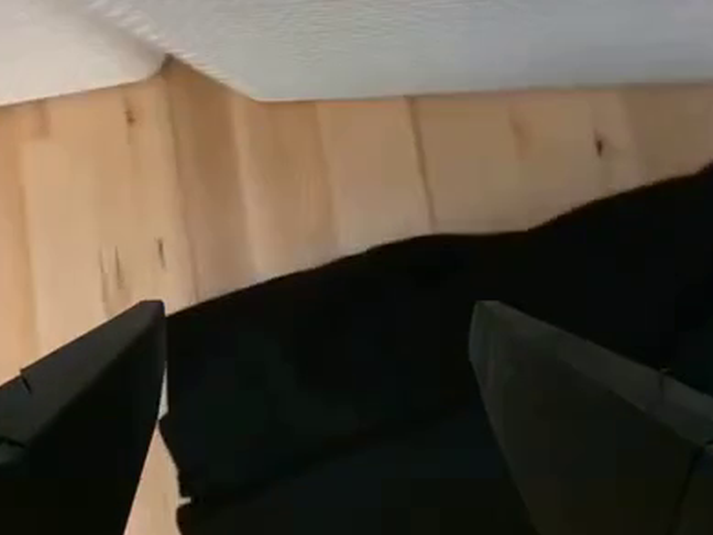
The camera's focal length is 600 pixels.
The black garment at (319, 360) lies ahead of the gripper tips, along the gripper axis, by 140 millimeters.
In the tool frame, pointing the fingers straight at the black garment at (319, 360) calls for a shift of 13 millimeters right and 95 millimeters down.
